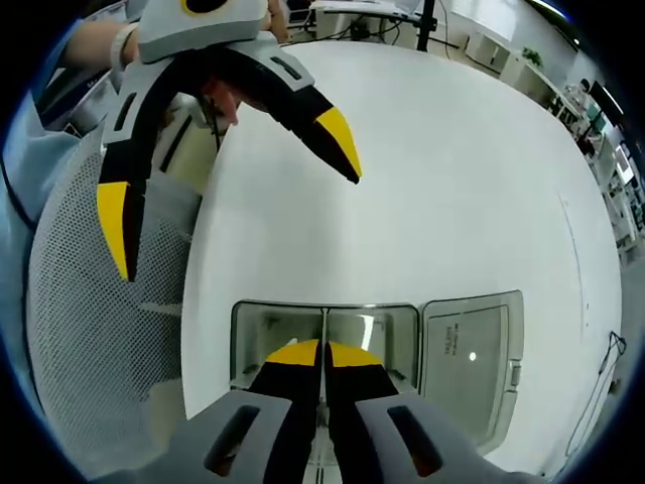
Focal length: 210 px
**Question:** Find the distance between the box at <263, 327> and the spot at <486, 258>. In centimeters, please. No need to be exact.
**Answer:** 22 cm

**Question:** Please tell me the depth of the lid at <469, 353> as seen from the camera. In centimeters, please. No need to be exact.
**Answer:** 12 cm

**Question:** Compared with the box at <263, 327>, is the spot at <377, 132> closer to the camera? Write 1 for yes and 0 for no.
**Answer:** 0

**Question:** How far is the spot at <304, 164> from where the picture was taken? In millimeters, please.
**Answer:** 210 mm

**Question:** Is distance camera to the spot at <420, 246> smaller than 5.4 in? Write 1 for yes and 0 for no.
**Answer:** 0

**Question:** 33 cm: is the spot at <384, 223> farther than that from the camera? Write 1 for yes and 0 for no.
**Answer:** 0

